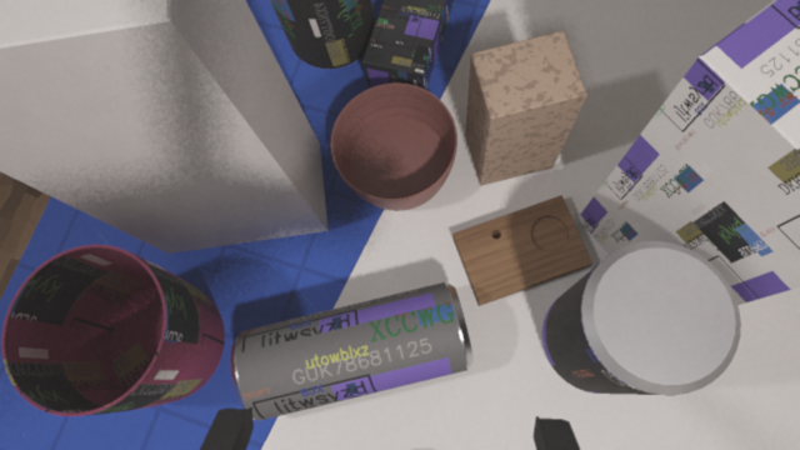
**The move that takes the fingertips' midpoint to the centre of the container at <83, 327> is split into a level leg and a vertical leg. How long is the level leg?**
174 millimeters

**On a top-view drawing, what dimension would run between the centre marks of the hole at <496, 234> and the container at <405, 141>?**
84 millimeters

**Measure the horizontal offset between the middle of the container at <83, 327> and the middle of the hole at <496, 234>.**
226 millimeters

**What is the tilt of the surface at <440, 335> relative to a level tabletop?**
13 deg

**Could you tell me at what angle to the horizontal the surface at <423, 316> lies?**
14 deg

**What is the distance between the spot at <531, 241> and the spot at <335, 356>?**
143 millimeters

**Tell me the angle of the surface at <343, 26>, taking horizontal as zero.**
90 deg

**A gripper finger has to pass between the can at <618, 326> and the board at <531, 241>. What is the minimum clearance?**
10 millimeters

